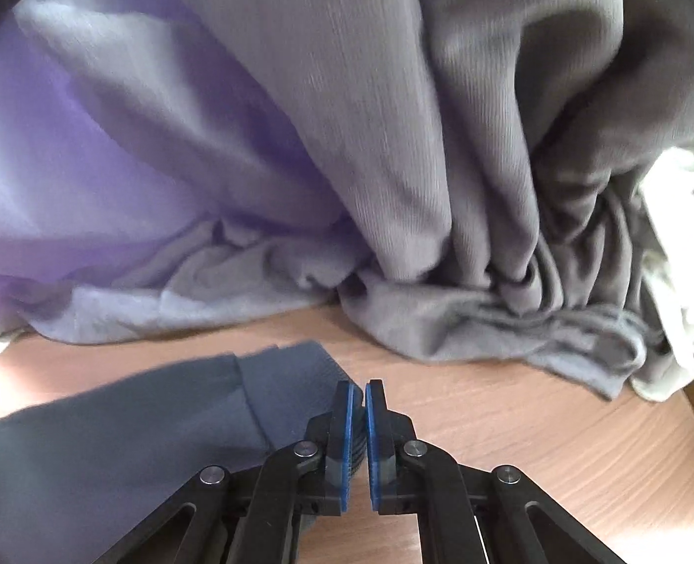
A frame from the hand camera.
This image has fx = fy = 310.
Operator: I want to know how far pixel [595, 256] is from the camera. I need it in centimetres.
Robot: approximately 12.7 centimetres
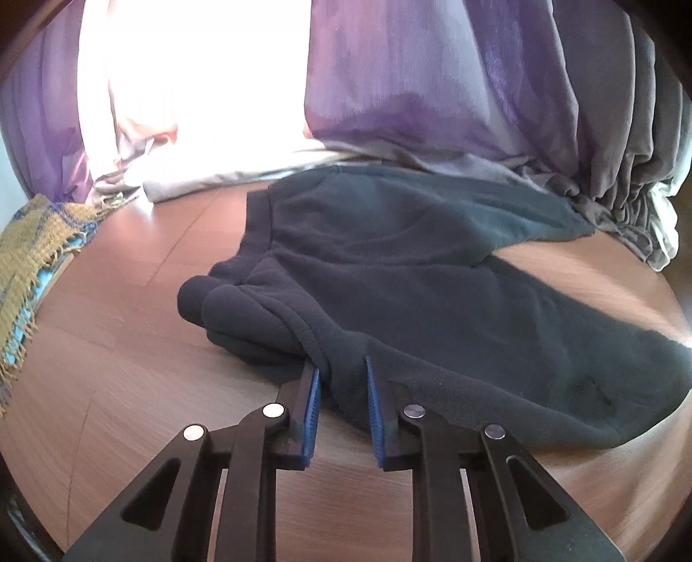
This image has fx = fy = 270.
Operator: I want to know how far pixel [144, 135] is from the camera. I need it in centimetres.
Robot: approximately 30.6 centimetres
